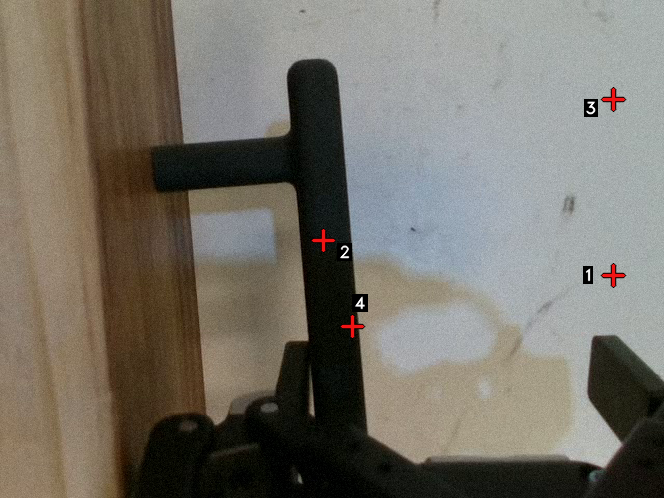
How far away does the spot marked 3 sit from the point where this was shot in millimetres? 255
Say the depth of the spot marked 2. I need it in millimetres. 175
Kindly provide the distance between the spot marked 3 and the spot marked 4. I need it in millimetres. 156
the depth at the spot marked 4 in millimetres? 178
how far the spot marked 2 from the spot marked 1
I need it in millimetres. 141
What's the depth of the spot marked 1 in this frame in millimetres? 255
